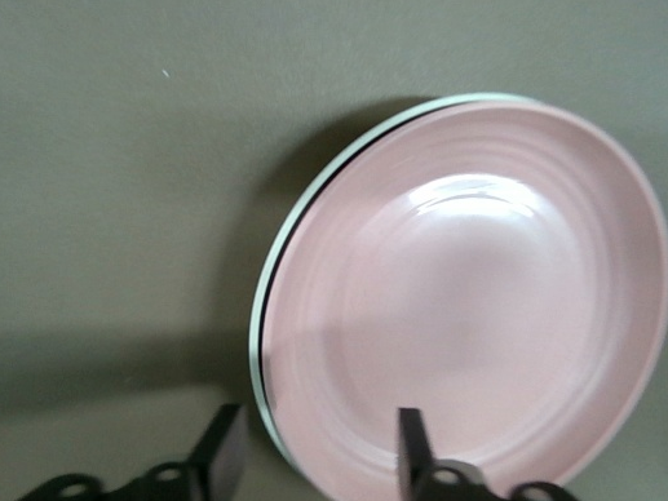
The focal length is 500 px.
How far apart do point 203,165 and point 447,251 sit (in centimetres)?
10.9

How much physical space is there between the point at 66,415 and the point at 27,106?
4.63 inches

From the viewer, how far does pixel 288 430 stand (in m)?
0.204

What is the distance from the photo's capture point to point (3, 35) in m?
0.162

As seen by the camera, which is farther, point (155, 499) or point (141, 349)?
point (141, 349)

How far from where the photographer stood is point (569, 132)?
0.209 meters

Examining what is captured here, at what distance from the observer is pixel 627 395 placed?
241 millimetres

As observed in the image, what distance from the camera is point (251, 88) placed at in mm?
191

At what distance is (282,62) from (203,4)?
0.033 metres

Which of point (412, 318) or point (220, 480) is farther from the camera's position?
point (412, 318)

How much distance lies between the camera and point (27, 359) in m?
0.190

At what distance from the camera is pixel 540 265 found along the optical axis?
0.241m

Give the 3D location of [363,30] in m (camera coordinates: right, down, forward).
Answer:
(0.012, -0.087, 0.199)

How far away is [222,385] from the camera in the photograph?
0.219 meters

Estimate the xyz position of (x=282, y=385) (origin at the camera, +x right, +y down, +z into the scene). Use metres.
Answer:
(-0.021, 0.054, 0.201)

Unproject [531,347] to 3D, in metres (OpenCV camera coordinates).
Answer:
(0.101, 0.050, 0.251)

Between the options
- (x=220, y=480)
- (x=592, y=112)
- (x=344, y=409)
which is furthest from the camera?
(x=592, y=112)

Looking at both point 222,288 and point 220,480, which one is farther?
point 222,288

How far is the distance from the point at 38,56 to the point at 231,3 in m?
0.066

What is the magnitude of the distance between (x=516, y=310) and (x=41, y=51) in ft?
0.728

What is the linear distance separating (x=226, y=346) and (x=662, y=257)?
20.5cm

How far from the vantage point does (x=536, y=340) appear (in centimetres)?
25.0

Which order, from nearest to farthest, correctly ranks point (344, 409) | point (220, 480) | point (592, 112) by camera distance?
point (220, 480) → point (344, 409) → point (592, 112)
